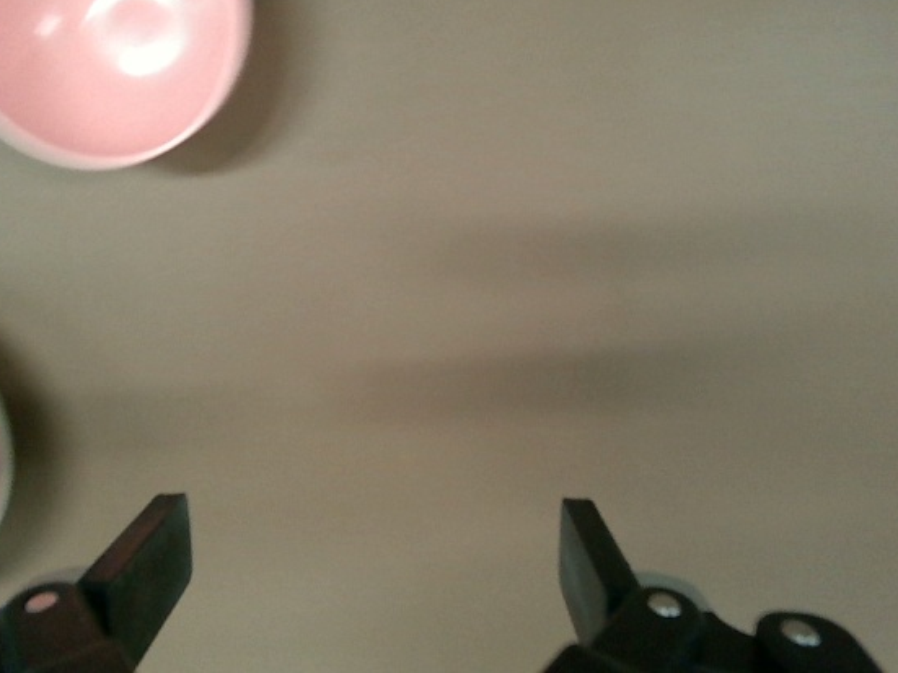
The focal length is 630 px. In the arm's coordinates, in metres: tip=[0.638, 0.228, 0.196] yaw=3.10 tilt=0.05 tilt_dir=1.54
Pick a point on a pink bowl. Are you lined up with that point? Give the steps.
Pink bowl: at (90, 12)
Where the gripper would land: (400, 331)
Error right in the image ≈ -0.157 m
Error up in the image ≈ 0.174 m
Image right, in the arm's axes = (cos(yaw), sin(yaw)) = (cos(3.10), sin(3.10)) = (-0.999, 0.042)
Image up, in the arm's axes = (-sin(yaw), cos(yaw)) = (-0.042, -0.999)
Move = error right * image right + error up * image up = -0.157 * (-0.999, 0.042) + 0.174 * (-0.042, -0.999) = (0.150, -0.180) m
Goal = tip + move = (0.638, 0.228) + (0.150, -0.180) = (0.788, 0.048) m
Length of the move = sqrt(0.150^2 + (-0.180)^2) = 0.234 m
Lined up (within 0.02 m)? 0.234 >= 0.02, so no
